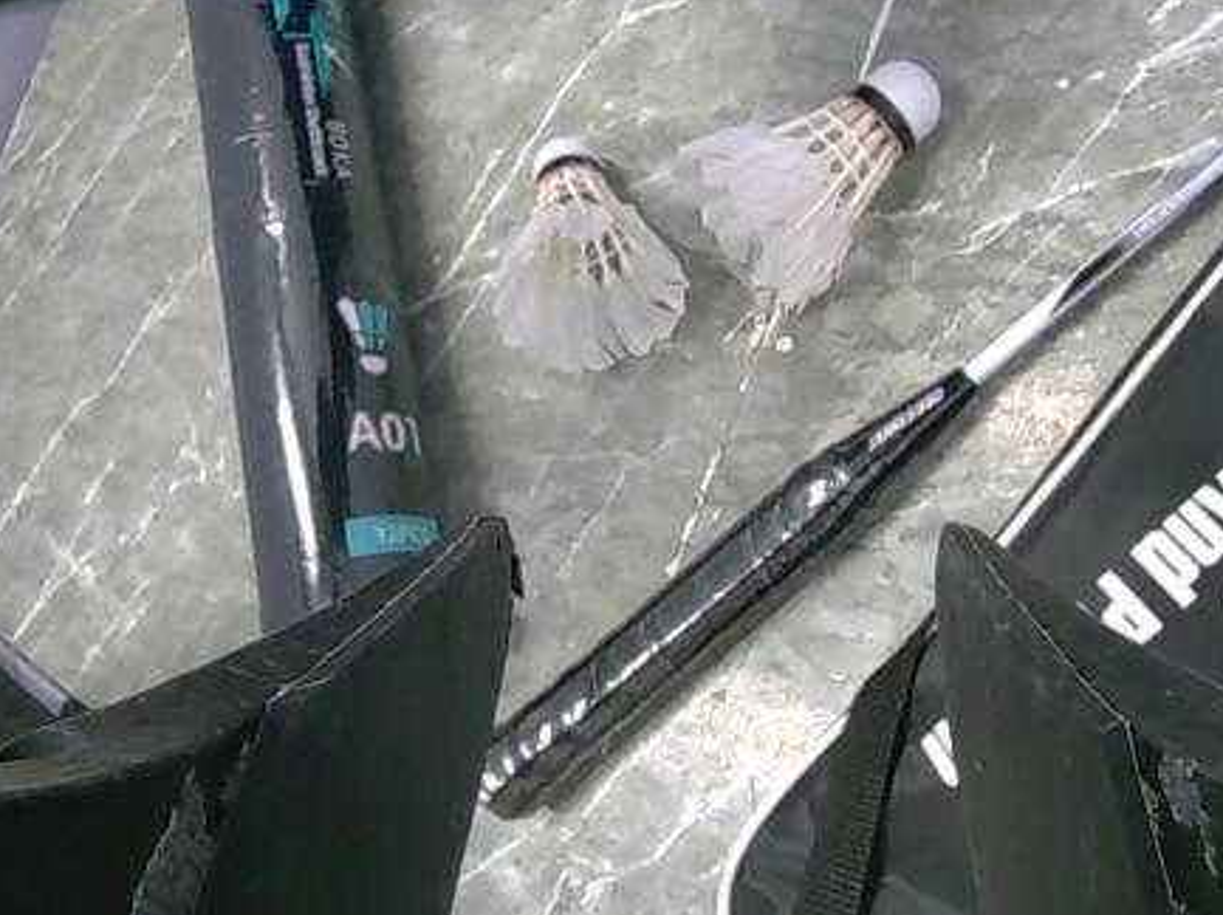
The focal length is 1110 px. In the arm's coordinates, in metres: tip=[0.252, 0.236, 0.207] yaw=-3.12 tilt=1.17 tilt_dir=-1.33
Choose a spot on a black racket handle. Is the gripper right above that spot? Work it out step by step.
Black racket handle: at (603, 698)
Going straight down, the gripper lands at: (1062, 622)
Offset right in the picture ≈ -0.140 m
Offset up in the picture ≈ -0.022 m
Picture right, in the arm's axes = (cos(yaw), sin(yaw)) = (cos(-3.12), sin(-3.12)) = (-1.000, -0.022)
Picture up, in the arm's axes = (-sin(yaw), cos(yaw)) = (0.022, -1.000)
Move = offset right × picture right + offset up × picture up = -0.140 × (-1.000, -0.022) + (-0.022) × (0.022, -1.000) = (0.140, 0.025) m
Goal = tip + move = (0.252, 0.236) + (0.140, 0.025) = (0.392, 0.261) m
Distance to move = √(0.140² + 0.025²) = 0.142 m
Lined up (within 0.02 m)? 0.142 ≥ 0.02, so no
